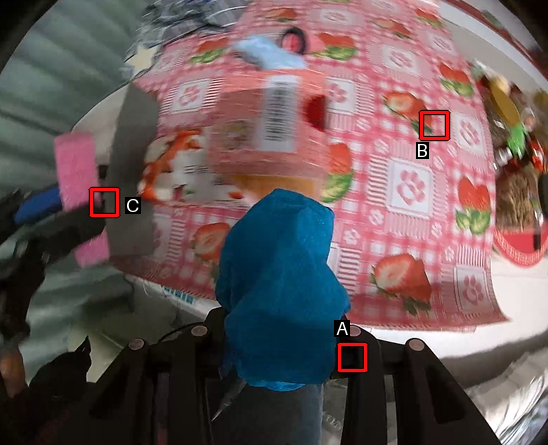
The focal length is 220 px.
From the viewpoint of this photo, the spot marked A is 6.3 centimetres away.
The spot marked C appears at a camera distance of 20.8 centimetres.
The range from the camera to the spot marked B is 23.7 centimetres.
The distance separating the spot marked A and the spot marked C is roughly 29.1 centimetres.
